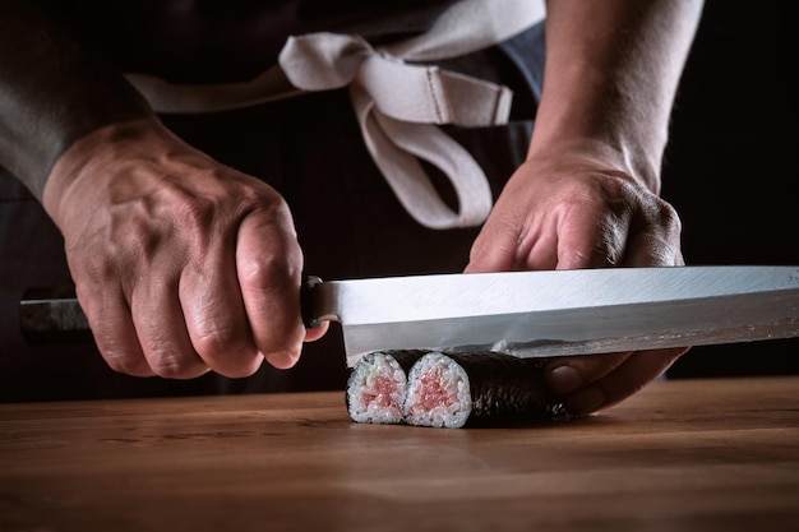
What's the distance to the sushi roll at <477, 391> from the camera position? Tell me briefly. Maybe 58.1 centimetres.
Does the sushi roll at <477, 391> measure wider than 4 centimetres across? no
